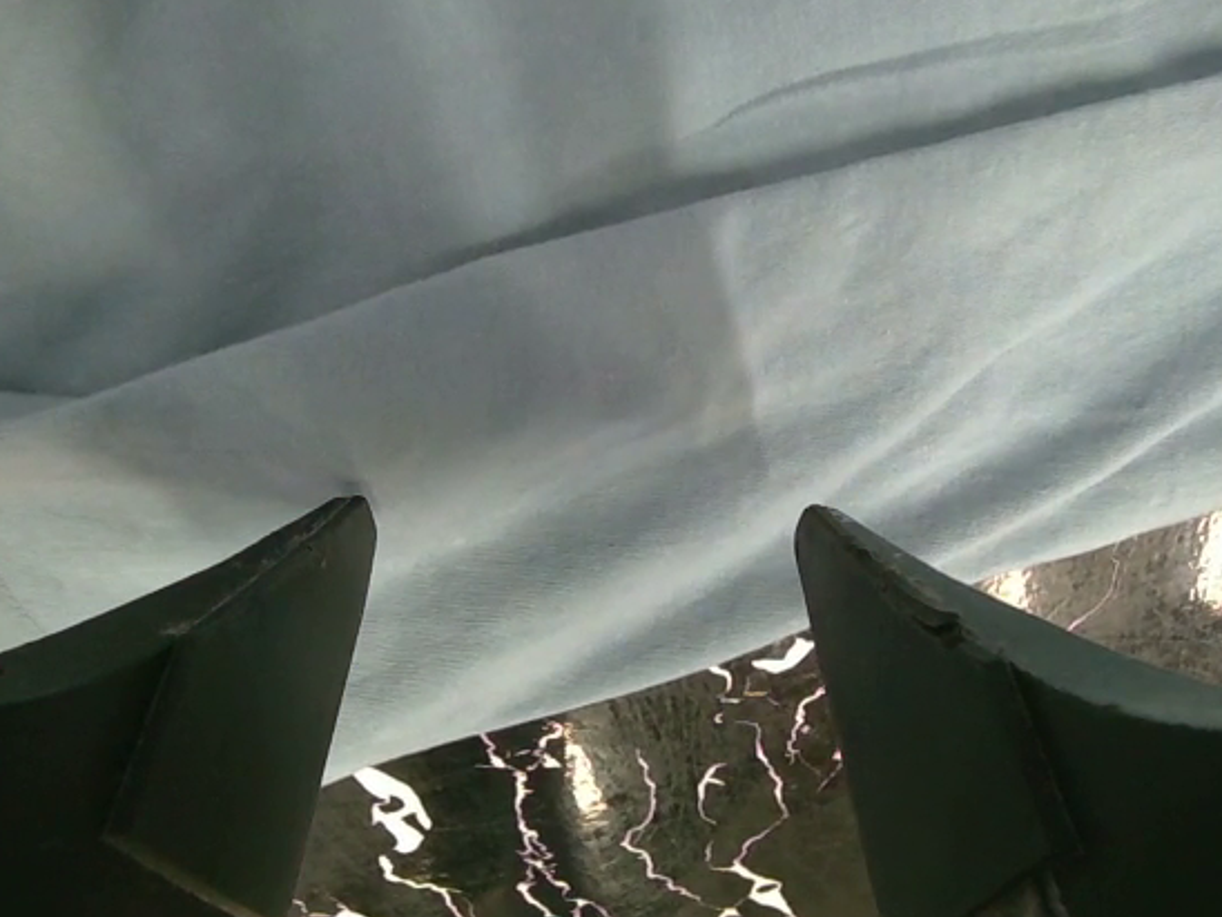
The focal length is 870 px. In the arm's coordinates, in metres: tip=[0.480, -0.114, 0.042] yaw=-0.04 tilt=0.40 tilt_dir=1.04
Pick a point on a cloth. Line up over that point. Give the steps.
Cloth: pixel (607, 217)
Going straight down, the gripper lands at: (569, 478)
Error right in the picture ≈ 0.008 m
Error up in the picture ≈ 0.046 m
Picture right, in the arm's axes = (cos(yaw), sin(yaw)) = (cos(-0.04), sin(-0.04)) = (0.999, -0.040)
Picture up, in the arm's axes = (-sin(yaw), cos(yaw)) = (0.040, 0.999)
Move = error right × picture right + error up × picture up = 0.008 × (0.999, -0.040) + 0.046 × (0.040, 0.999) = (0.010, 0.046) m
New position = tip + move = (0.480, -0.114) + (0.010, 0.046) = (0.490, -0.068) m
Distance to move = √(0.010² + 0.046²) = 0.047 m
Lined up already (within 0.02 m)? 0.047 ≥ 0.02, so no
